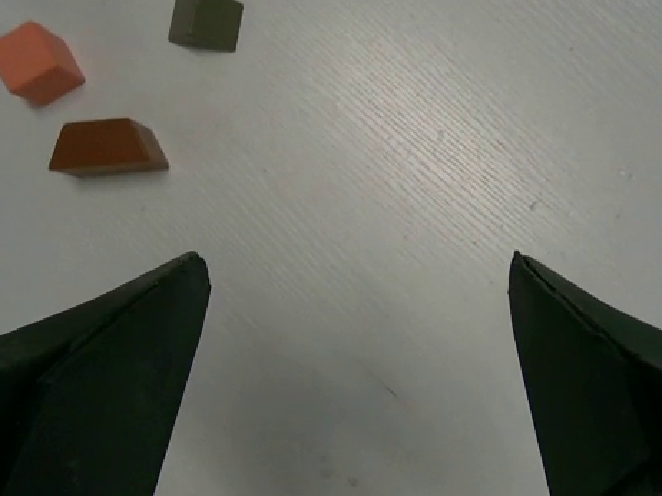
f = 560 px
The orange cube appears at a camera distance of 0.292 m.
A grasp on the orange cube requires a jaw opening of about 0.039 m.
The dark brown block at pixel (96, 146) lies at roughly 0.288 m from the camera.
